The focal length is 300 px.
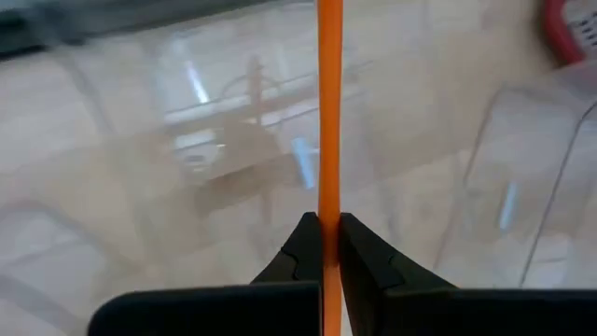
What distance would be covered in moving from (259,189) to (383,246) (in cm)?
16.3

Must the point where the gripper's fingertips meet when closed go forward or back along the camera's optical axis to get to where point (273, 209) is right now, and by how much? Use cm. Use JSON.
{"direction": "forward", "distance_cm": 12.6}

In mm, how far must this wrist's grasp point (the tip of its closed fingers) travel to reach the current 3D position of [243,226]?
136

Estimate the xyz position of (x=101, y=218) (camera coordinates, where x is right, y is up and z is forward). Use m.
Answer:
(-0.140, -0.033, 0.210)

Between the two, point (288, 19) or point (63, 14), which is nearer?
point (63, 14)

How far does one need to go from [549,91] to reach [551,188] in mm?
93

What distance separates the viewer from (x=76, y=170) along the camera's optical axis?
20.3cm

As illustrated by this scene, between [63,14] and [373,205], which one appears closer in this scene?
[63,14]

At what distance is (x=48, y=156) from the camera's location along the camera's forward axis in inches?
7.82

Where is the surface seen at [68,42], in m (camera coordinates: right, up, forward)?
(-0.149, 0.082, 0.191)

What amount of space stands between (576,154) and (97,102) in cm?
42.1

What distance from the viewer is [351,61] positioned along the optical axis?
0.236 meters

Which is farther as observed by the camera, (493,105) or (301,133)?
(493,105)

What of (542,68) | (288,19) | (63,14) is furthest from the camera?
(542,68)

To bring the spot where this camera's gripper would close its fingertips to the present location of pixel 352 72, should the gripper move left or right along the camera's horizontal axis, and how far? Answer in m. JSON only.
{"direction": "right", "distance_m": 0.030}

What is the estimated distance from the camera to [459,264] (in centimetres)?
28.0

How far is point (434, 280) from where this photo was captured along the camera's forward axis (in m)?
0.061

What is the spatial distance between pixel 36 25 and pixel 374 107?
0.753 ft

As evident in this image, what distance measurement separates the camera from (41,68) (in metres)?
0.192

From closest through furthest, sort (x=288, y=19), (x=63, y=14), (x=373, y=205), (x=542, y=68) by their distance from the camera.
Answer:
(x=63, y=14)
(x=288, y=19)
(x=373, y=205)
(x=542, y=68)

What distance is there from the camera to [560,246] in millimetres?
304

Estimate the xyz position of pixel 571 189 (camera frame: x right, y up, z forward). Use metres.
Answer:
(0.271, -0.018, 0.299)

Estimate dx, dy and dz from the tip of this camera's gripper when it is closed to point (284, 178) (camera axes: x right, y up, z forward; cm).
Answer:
(-2.3, 1.3, 12.5)

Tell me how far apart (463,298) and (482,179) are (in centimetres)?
28.2

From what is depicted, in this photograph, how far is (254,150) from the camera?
22.7 centimetres

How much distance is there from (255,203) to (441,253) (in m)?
0.176

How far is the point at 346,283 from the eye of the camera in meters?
0.085
